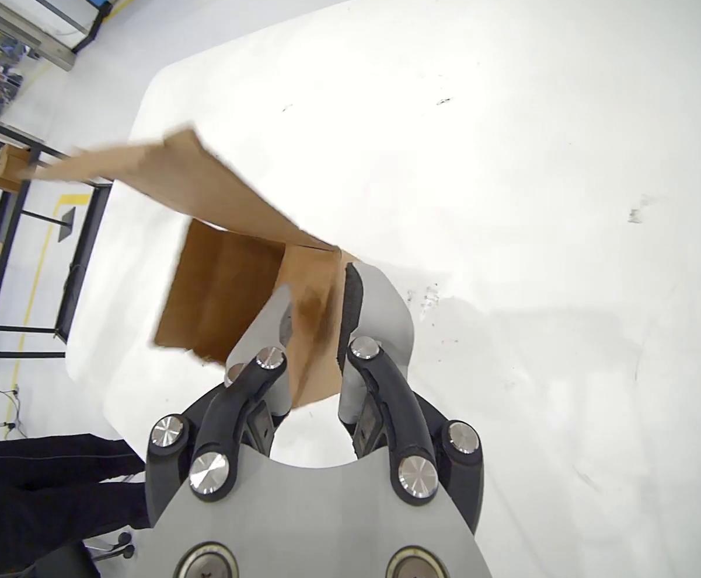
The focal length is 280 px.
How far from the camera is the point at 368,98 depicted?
0.27m

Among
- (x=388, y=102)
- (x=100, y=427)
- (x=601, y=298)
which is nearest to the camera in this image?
(x=601, y=298)

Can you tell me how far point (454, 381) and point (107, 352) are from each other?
492mm

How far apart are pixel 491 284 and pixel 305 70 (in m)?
0.32

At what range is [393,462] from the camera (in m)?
0.06

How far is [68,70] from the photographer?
279.3cm

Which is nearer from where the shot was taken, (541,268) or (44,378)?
(541,268)

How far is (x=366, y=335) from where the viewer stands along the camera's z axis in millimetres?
97

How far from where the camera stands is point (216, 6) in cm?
169.1

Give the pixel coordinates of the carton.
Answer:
(219, 287)

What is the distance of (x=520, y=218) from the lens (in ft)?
0.67

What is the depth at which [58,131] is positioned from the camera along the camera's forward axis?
8.333 ft

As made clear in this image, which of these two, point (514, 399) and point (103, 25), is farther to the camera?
point (103, 25)

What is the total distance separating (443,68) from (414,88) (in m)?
0.03

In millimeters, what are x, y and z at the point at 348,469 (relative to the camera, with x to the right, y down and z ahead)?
(-1, 41, 62)

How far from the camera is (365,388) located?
83 mm

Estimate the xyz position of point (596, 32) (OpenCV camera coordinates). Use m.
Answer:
(0.185, -0.190, 0.195)

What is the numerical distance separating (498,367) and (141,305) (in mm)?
442
